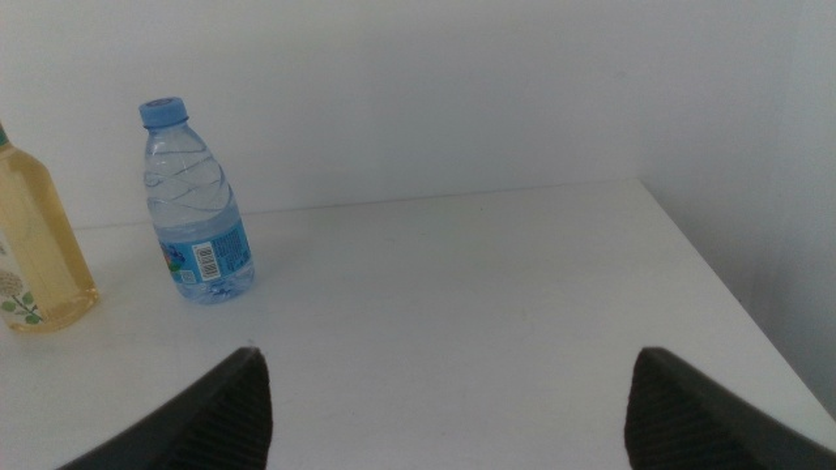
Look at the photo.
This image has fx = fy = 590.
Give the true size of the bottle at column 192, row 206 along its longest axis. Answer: 16.7 cm
